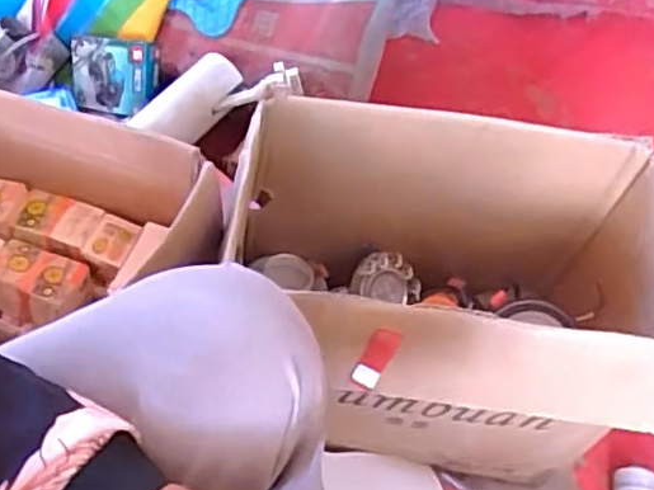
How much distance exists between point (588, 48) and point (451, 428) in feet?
2.806

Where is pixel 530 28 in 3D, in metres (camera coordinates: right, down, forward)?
(0.339, -0.371, 1.347)

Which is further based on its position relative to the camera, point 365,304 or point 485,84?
point 485,84

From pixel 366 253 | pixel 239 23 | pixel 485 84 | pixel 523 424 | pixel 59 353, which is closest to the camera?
pixel 59 353

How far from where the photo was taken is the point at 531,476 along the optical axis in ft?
2.762

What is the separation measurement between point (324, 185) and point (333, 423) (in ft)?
0.777

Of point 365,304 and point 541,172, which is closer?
point 365,304

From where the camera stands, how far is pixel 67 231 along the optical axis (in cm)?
75.2

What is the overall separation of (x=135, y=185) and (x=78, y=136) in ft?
0.230

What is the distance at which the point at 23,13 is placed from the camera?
3.641ft

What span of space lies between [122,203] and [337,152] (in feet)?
0.719

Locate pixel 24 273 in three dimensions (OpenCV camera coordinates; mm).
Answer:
(-298, 29, 720)

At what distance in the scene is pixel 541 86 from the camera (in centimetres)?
125.4

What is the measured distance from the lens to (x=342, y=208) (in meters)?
0.826

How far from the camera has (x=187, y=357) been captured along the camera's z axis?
38.3 cm

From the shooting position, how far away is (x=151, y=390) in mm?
381

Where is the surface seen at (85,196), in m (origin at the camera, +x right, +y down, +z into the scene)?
(-0.249, -0.050, 0.758)

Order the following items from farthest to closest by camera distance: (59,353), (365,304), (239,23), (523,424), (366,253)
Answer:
(239,23)
(366,253)
(523,424)
(365,304)
(59,353)

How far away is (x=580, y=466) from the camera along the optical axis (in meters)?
0.884

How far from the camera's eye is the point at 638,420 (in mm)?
654

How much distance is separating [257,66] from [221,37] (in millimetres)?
63

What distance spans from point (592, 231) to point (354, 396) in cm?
30.1

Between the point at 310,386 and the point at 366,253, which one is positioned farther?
the point at 366,253
